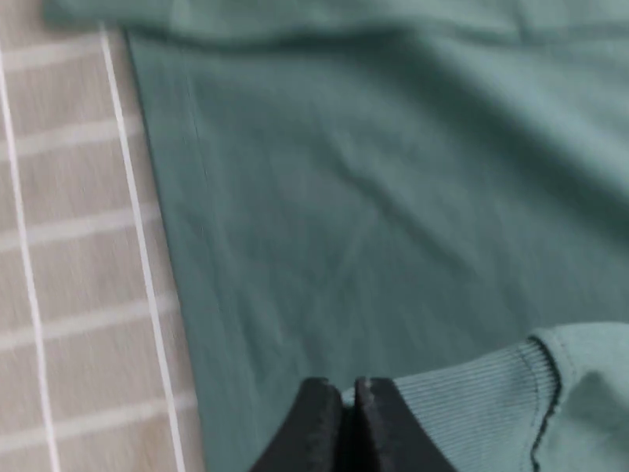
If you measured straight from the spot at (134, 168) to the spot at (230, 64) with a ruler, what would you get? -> approximately 0.065 m
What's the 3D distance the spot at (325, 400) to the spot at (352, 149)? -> approximately 0.227 m
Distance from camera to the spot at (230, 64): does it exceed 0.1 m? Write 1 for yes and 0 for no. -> 1
